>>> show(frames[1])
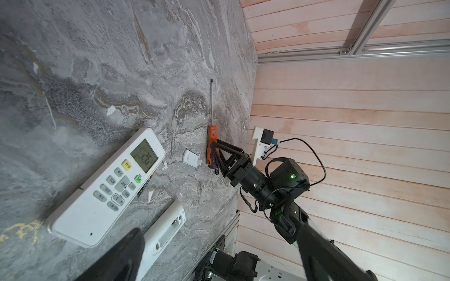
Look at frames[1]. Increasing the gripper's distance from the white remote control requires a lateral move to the right.
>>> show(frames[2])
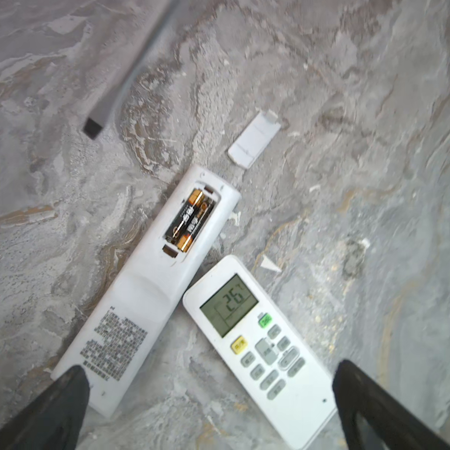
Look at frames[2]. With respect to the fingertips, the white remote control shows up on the left side of the frame.
